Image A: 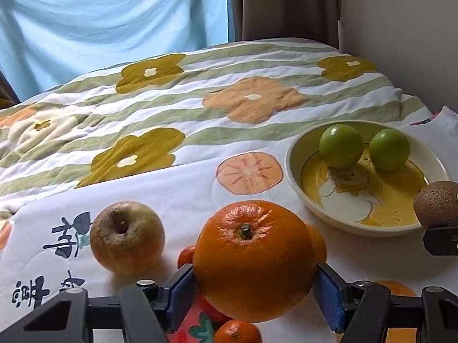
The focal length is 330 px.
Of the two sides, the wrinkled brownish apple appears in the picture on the left.
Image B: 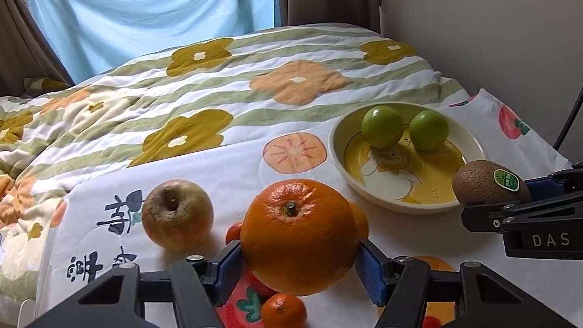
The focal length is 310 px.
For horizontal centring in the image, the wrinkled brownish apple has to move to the right.
